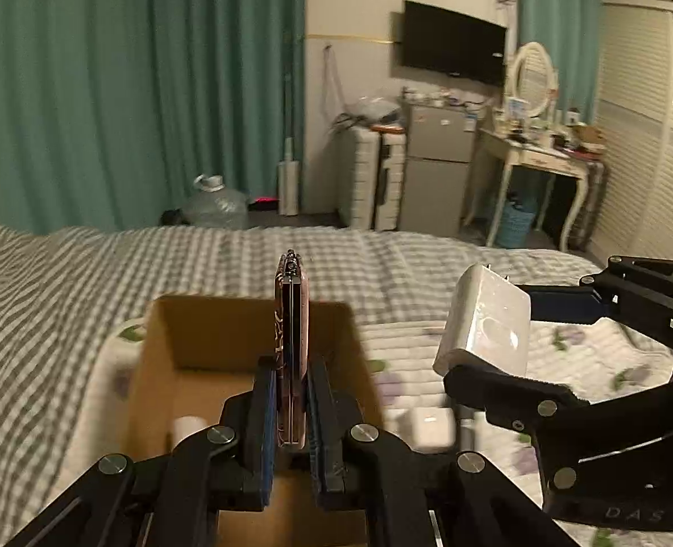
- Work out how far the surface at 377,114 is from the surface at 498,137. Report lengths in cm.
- About 77.5 cm.
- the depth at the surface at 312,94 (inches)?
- About 75.3 in.
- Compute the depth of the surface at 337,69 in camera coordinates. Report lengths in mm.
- About 1839 mm.
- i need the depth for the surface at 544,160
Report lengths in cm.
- About 177.4 cm.
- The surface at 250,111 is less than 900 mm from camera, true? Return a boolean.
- False
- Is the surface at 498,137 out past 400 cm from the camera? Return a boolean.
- False
